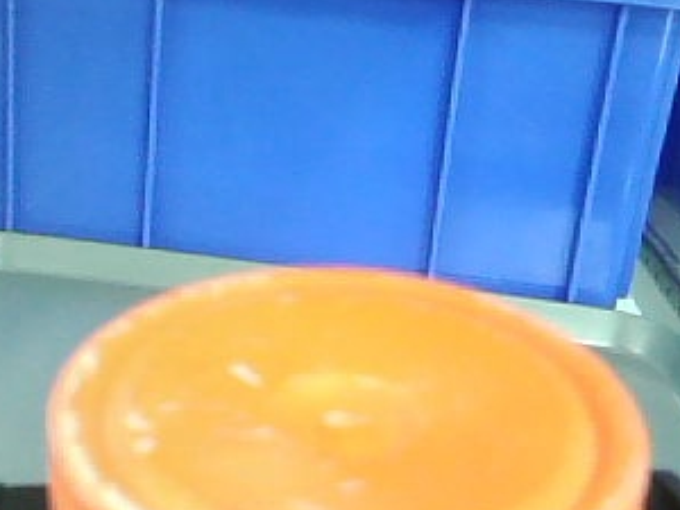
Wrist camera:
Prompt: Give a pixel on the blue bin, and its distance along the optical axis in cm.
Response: 311,103, 51.4 centimeters

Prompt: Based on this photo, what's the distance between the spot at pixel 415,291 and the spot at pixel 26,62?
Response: 44.8 centimeters

